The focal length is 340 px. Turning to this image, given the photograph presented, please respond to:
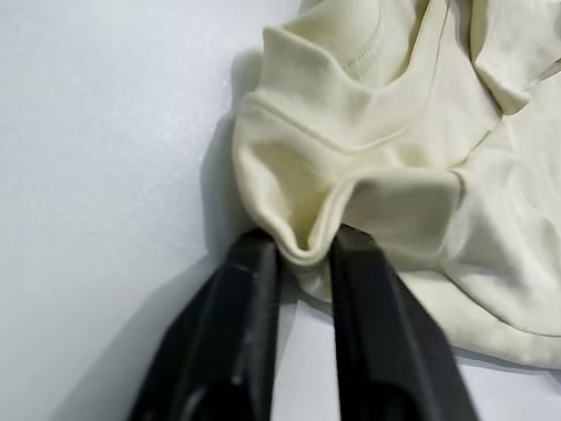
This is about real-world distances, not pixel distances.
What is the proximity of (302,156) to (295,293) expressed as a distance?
3.6 cm

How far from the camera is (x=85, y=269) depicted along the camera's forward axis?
0.072 metres

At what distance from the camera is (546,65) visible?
0.181m

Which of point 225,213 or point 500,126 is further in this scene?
point 500,126

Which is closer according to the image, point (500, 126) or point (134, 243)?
point (134, 243)

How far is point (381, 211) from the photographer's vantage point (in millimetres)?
96

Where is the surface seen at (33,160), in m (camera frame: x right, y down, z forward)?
(-0.047, -0.010, 0.069)

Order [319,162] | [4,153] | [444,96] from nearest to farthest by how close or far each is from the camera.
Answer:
[4,153] < [319,162] < [444,96]

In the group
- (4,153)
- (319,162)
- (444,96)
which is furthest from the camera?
(444,96)

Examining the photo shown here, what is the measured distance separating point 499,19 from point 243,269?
17.0 centimetres

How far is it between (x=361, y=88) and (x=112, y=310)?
8.6 cm

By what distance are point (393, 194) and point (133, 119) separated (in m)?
0.069

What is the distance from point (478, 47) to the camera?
147 millimetres

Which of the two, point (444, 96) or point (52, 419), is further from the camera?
point (444, 96)

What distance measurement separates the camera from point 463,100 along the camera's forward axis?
14.0cm

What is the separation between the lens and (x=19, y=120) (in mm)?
68

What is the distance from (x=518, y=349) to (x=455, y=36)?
0.143 m

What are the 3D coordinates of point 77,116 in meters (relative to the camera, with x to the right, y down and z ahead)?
(-0.041, -0.019, 0.073)

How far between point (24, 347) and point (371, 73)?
0.113 m

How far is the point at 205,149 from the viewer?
84 mm

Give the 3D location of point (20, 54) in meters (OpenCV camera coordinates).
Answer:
(-0.050, -0.030, 0.068)

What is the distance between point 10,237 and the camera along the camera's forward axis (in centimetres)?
6.6

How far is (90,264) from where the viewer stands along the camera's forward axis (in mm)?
72
